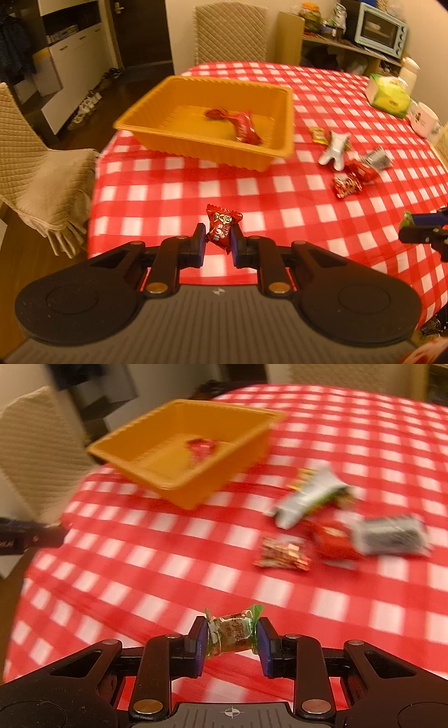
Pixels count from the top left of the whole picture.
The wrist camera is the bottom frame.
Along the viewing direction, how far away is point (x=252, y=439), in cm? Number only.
33.9
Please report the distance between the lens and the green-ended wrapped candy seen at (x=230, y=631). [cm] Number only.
13.6
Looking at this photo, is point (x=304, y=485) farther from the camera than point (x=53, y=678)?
yep
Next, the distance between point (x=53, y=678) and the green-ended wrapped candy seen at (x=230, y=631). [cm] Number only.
9.0
